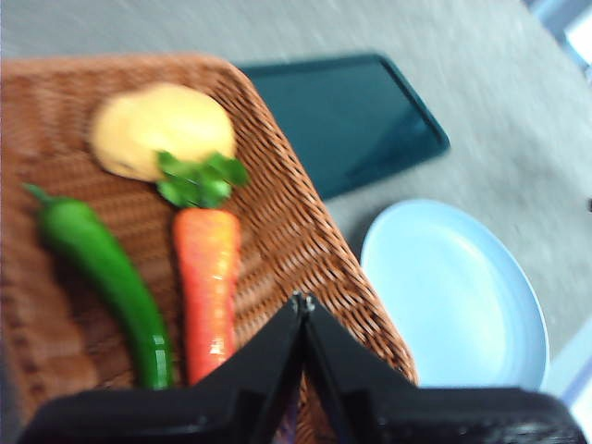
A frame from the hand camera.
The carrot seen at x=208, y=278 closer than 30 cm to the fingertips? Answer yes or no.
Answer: Yes
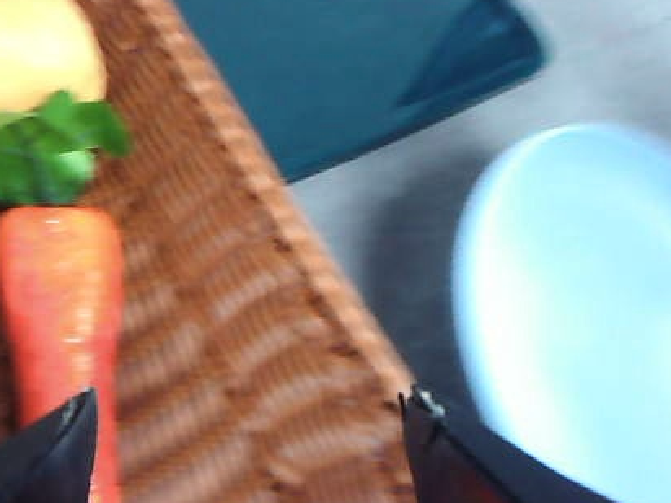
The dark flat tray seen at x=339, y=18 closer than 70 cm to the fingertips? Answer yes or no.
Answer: Yes
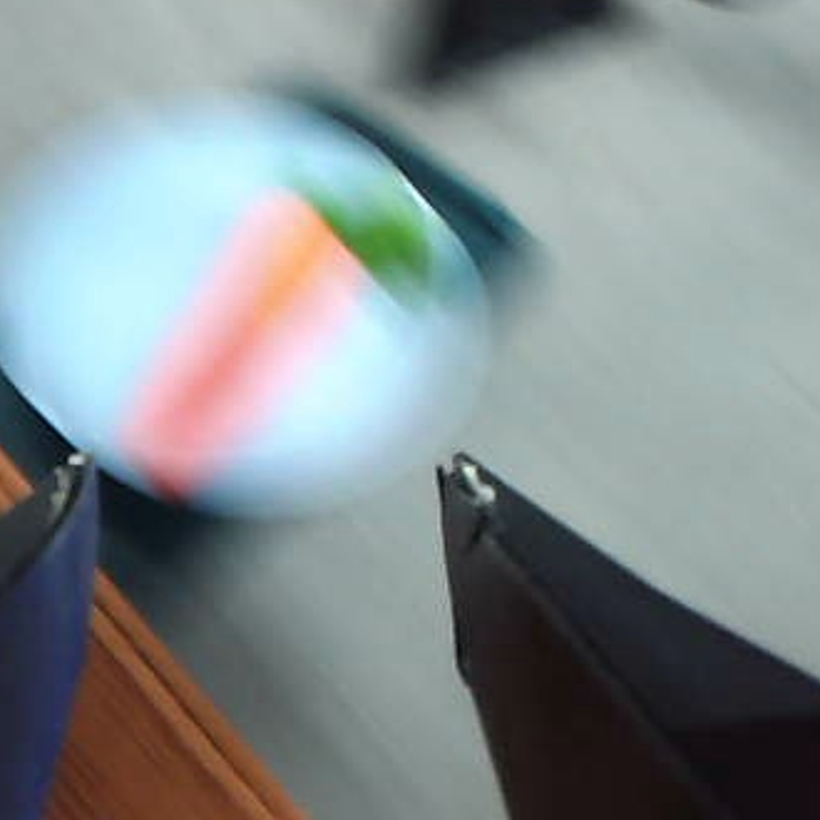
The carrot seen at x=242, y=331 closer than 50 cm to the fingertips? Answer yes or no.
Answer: Yes
